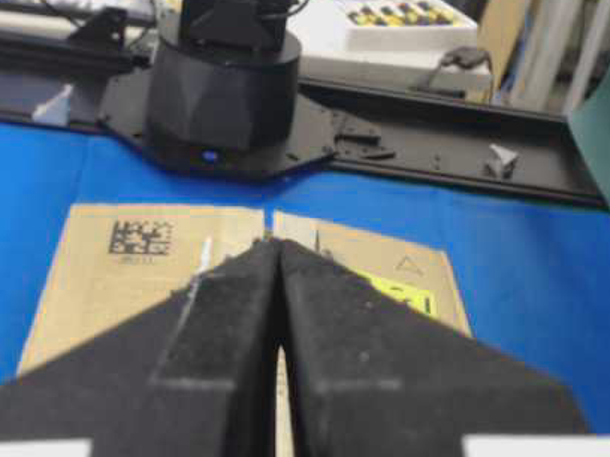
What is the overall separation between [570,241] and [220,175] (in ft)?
0.959

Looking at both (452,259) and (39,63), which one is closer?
(452,259)

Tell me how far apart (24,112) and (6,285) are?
249 millimetres

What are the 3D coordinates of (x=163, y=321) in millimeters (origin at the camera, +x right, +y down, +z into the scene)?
(-17, 11, 115)

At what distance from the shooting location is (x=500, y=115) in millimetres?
981

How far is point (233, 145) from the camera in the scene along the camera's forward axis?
797 millimetres

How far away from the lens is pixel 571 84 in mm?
2770

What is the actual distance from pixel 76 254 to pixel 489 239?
0.405 meters

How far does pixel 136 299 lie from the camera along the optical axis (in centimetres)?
44.7

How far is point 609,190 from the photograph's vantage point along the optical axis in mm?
880

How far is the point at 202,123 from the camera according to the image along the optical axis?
2.572ft

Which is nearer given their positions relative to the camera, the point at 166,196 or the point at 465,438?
the point at 465,438

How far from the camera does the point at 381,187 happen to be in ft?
2.715

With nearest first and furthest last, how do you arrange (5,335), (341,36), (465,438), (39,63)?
(465,438)
(5,335)
(39,63)
(341,36)

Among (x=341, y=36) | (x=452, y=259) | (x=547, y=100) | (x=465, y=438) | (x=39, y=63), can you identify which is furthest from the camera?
(x=547, y=100)

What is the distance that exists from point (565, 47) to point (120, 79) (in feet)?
6.989

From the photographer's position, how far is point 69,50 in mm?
921

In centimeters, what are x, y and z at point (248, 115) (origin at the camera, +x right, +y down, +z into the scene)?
(-4.5, -9.1, 78.5)

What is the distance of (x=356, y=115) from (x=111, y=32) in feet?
0.853

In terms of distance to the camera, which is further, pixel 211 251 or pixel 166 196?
pixel 166 196

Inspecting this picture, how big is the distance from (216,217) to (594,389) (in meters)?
0.288

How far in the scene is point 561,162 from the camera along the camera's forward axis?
0.942 meters

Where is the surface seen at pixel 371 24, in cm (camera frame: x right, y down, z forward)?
(8.3, -25.5, 121.8)
